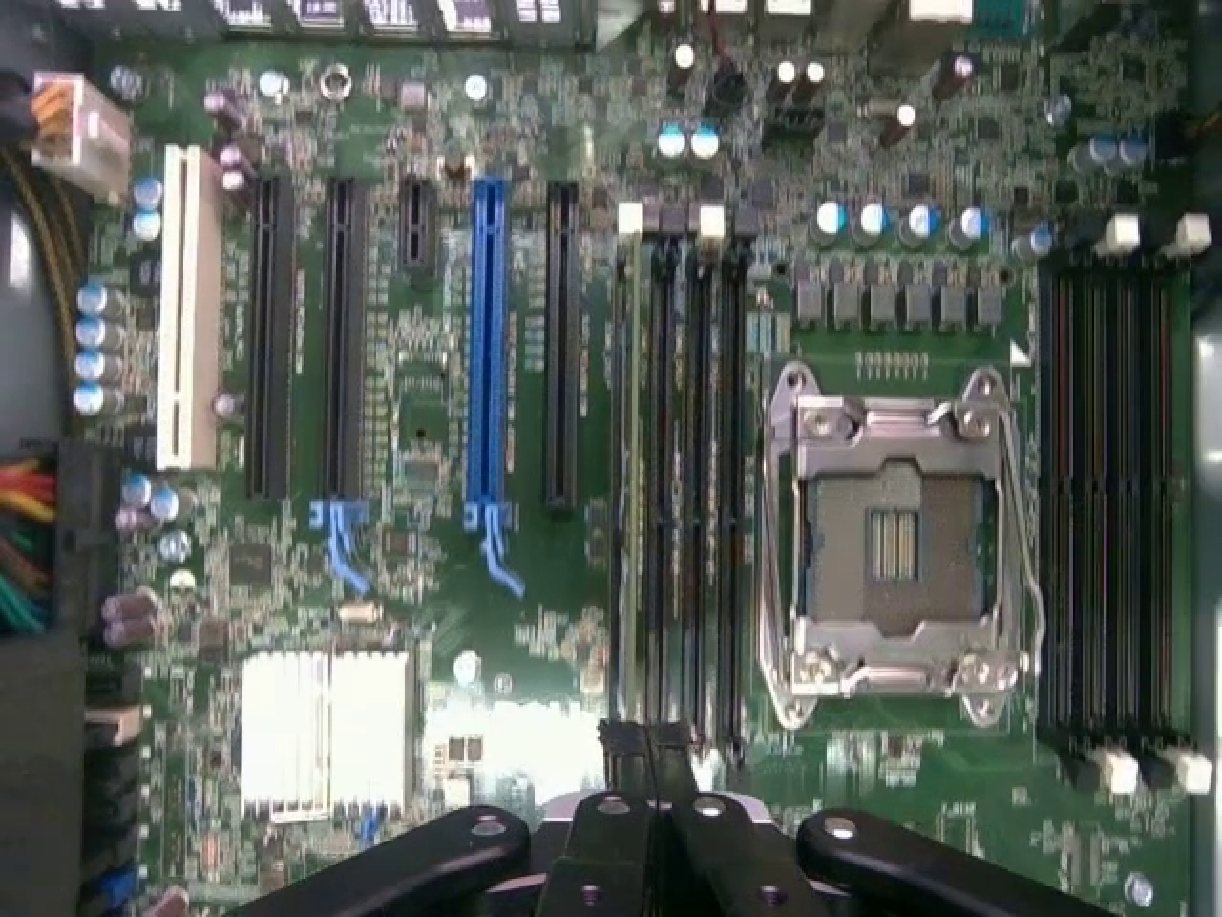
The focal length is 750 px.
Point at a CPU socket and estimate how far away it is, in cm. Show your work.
Position in the image: (898, 587)
Endpoints: (897, 401), (900, 695)
Size in pixels = √((900 − 897)² + (695 − 401)²) = 294 px
True size ≈ 8.4 cm
Distance from the camera = focal length × true size / size in pixels = 750 × 8.4 / 294 = 21.4 cm
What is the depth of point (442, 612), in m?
0.214
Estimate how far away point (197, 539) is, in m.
0.213
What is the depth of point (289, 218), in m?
0.213
